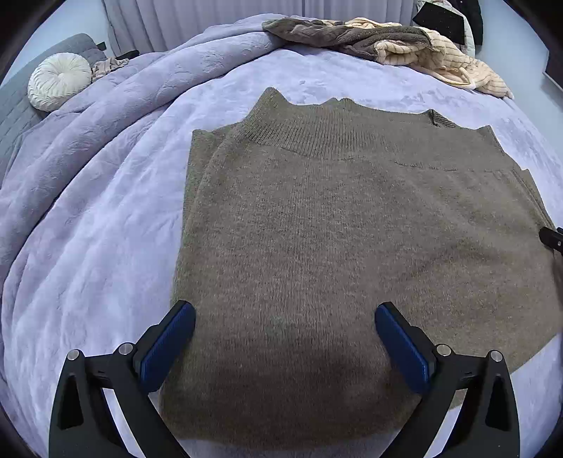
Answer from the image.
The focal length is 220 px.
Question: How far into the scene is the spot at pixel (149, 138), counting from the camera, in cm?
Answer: 23.1 cm

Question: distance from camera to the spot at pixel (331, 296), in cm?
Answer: 11.8 cm

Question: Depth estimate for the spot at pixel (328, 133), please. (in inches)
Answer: 7.6 in

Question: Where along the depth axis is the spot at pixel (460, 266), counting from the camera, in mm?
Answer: 116 mm

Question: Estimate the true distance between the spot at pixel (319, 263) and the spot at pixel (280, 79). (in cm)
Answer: 30.1 cm

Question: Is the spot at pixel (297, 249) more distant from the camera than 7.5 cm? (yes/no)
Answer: yes

